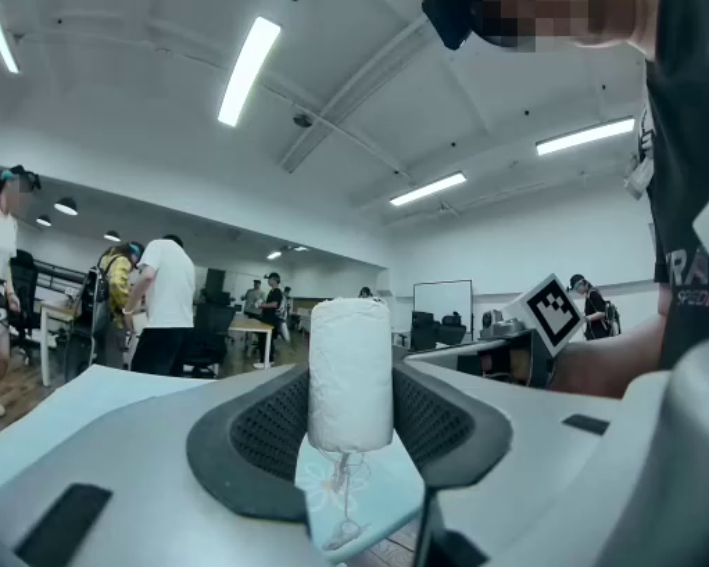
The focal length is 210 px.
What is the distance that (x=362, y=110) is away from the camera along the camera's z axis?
2.133 metres

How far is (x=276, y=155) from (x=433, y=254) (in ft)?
11.597

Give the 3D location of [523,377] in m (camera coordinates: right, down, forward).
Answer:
(0.163, 0.095, 0.166)

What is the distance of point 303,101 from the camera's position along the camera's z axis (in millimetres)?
2012

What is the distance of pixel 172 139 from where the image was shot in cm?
198.7

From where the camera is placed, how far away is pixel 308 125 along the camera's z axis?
1709 millimetres

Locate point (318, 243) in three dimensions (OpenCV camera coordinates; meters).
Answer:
(-0.645, -0.716, 3.646)

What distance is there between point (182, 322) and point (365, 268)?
4.480m

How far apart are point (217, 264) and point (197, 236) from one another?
972 mm

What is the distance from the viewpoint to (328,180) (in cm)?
362.8

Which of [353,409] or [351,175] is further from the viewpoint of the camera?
[351,175]

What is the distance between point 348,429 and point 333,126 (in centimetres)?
249.2

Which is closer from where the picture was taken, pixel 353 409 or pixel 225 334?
pixel 353 409

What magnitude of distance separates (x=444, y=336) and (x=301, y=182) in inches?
138.00

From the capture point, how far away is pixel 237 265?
567.9 cm

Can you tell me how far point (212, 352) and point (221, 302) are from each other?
0.670 meters

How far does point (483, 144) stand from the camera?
2.250 metres

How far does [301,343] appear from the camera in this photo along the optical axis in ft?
17.806

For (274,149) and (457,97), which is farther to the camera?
(274,149)

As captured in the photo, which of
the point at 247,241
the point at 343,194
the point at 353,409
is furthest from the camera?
the point at 247,241

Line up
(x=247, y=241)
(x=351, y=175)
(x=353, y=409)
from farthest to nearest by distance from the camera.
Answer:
(x=247, y=241) → (x=351, y=175) → (x=353, y=409)

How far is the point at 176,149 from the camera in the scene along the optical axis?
206.1 centimetres

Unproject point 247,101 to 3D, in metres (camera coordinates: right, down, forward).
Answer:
(-1.391, -2.331, 1.937)
